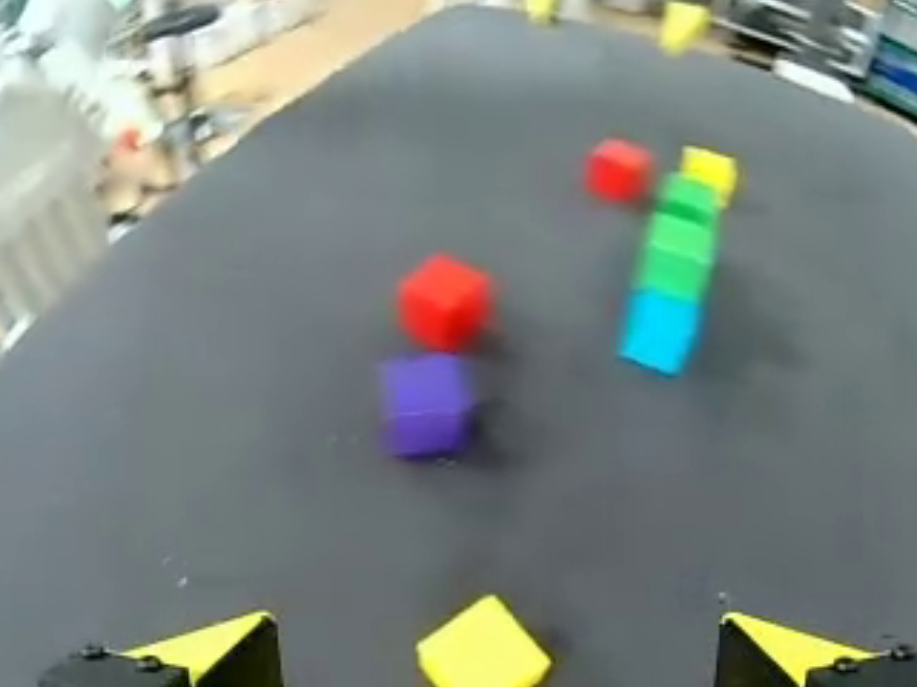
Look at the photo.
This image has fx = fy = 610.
the blue cube at [663, 324] or the purple cube at [428, 405] farther away: the blue cube
far object the red cube at [448, 290] vs the yellow cube at [479, 659]: the red cube
the purple cube at [428, 405] breadth: 3.5 cm
